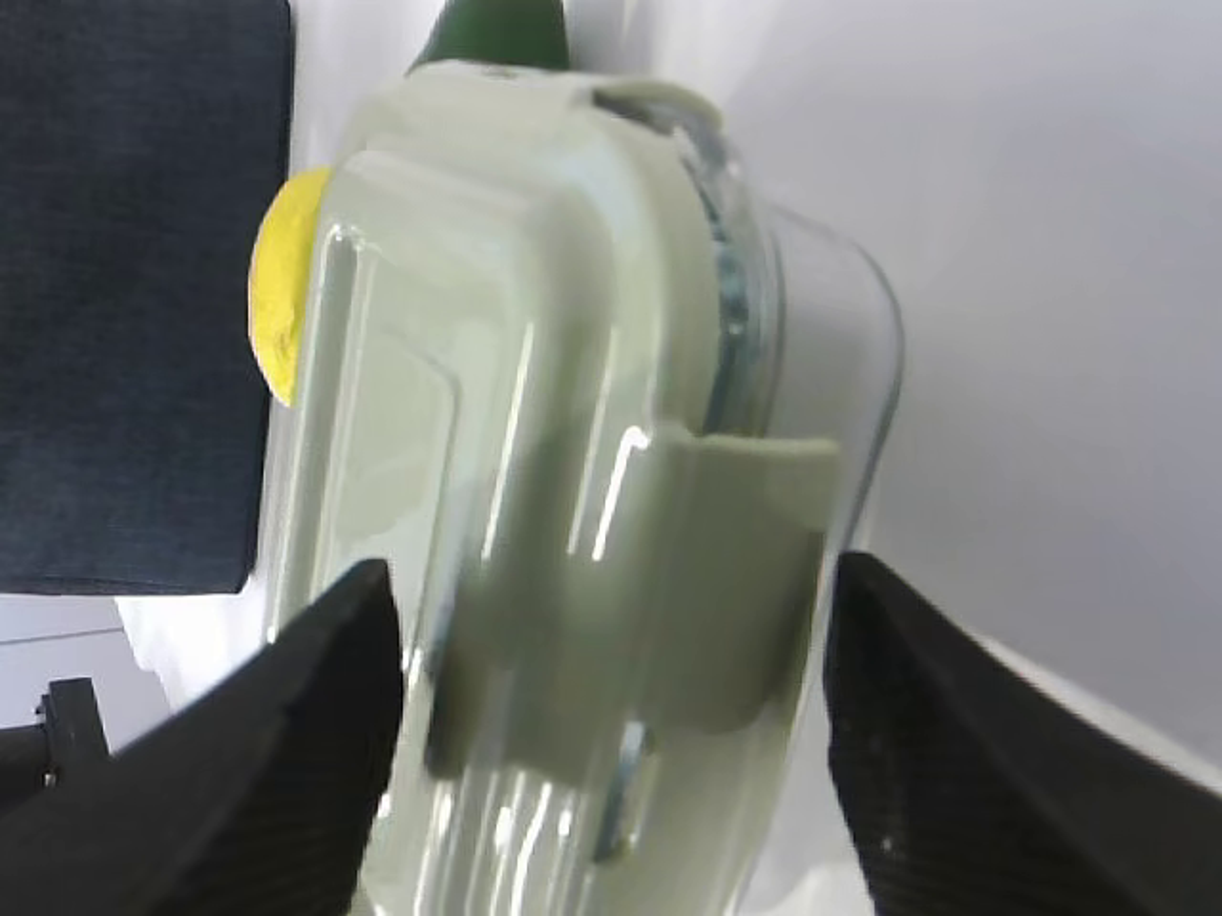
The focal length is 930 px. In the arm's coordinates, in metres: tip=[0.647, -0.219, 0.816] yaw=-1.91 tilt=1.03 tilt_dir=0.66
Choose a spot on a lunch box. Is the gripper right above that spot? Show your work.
Lunch box: at (573, 535)
Spot straight below the gripper: (606, 619)
Offset right in the picture ≈ 0.011 m (as if seen from straight overhead; perspective puts the point's pixel left of the landing spot)
Offset up in the picture ≈ 0.011 m
Picture right, in the arm's axes = (cos(yaw), sin(yaw)) = (cos(-1.91), sin(-1.91)) = (-0.333, -0.943)
Picture up, in the arm's axes = (-sin(yaw), cos(yaw)) = (0.943, -0.333)
Move = offset right · picture right + offset up · picture up = 0.011 · (-0.333, -0.943) + 0.011 · (0.943, -0.333) = (0.007, -0.014) m
Target = tip + move = (0.647, -0.219) + (0.007, -0.014) = (0.654, -0.233) m
Distance to move = √(0.007² + (-0.014)²) = 0.016 m
Lined up (within 0.02 m)? 0.016 < 0.02, so yes
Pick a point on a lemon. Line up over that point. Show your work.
Lemon: at (287, 287)
Spot straight below the gripper: (606, 619)
Offset right in the picture ≈ -0.134 m
Offset up in the picture ≈ 0.065 m
Picture right, in the arm's axes = (cos(yaw), sin(yaw)) = (cos(-1.91), sin(-1.91)) = (-0.333, -0.943)
Picture up, in the arm's axes = (-sin(yaw), cos(yaw)) = (0.943, -0.333)
Move = offset right · picture right + offset up · picture up = -0.134 · (-0.333, -0.943) + 0.065 · (0.943, -0.333) = (0.106, 0.105) m
Target = tip + move = (0.647, -0.219) + (0.106, 0.105) = (0.753, -0.114) m
Distance to move = √(0.106² + 0.105²) = 0.149 m
Lined up before the move (within 0.02 m)? 0.149 ≥ 0.02, so no
